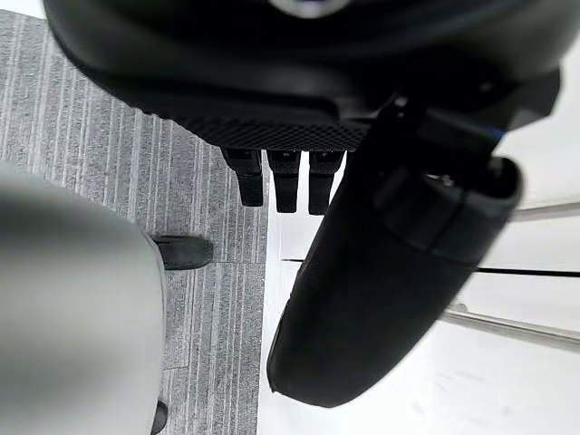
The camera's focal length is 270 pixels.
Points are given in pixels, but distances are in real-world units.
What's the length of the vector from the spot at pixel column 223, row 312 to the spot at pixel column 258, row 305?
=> roughly 0.081 m
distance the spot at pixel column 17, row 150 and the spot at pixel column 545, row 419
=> roughly 0.772 m
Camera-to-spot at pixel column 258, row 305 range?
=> roughly 0.642 m
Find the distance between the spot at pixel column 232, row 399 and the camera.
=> roughly 0.607 m
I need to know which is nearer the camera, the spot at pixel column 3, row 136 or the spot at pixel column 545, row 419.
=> the spot at pixel column 545, row 419
